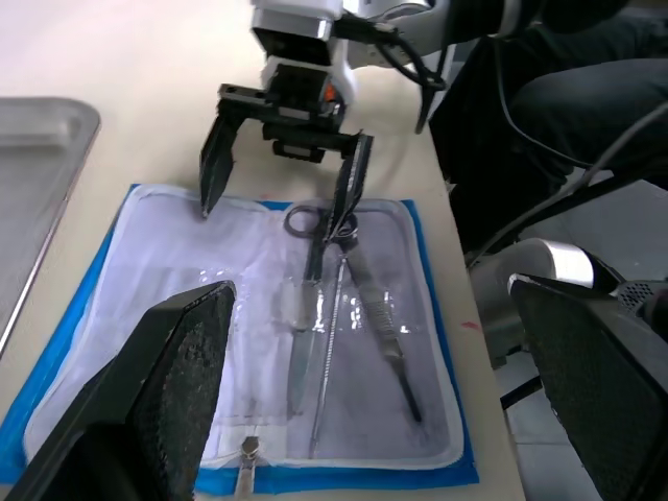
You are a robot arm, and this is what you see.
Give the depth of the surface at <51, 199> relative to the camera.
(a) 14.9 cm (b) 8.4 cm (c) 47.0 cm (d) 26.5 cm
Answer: d
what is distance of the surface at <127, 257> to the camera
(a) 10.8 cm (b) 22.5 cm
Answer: b
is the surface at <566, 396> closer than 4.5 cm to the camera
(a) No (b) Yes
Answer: a
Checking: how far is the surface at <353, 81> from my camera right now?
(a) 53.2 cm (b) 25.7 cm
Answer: b
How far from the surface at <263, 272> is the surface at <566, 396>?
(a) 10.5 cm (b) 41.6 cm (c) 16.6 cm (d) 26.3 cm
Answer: c
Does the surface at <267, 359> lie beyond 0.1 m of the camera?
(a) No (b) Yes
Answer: b
